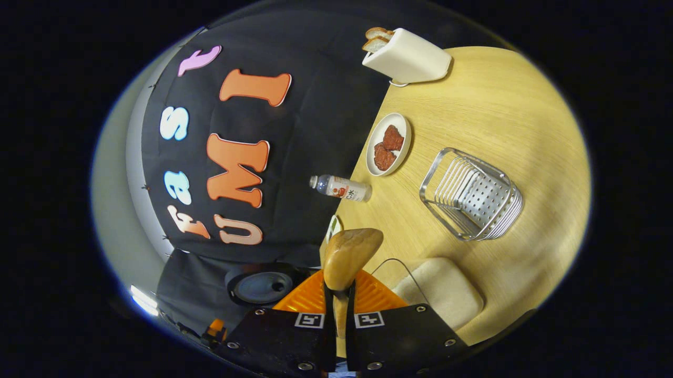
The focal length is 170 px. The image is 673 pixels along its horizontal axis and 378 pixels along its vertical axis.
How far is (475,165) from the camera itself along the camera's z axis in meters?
0.180

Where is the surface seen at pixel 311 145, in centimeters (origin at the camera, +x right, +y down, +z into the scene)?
(-11.2, -22.0, 67.1)

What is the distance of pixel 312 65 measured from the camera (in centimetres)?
47.2

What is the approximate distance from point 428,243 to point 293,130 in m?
0.632

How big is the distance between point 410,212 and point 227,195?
802 mm

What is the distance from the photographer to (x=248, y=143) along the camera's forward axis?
615 mm

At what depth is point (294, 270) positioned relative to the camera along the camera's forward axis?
0.439 metres

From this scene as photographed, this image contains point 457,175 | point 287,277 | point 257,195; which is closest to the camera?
point 457,175

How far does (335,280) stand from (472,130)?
0.304 metres

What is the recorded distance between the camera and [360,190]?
50.3 centimetres

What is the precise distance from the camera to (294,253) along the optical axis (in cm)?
96.0

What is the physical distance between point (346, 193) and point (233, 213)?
662mm

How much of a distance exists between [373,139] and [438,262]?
18.24 inches

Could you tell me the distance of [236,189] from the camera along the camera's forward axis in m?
0.713

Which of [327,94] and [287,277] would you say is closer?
[287,277]

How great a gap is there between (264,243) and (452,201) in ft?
3.244

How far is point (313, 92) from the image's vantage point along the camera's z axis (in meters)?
0.543

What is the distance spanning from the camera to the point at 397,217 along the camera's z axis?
379mm

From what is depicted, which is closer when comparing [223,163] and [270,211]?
[223,163]

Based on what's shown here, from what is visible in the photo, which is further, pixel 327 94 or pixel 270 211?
pixel 270 211

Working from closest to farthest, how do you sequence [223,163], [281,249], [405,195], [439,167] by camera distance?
[439,167]
[405,195]
[223,163]
[281,249]

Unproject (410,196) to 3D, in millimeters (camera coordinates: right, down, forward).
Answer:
(158, 10, 348)

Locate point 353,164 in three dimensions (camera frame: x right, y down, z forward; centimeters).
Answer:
(6.7, -14.3, 74.0)
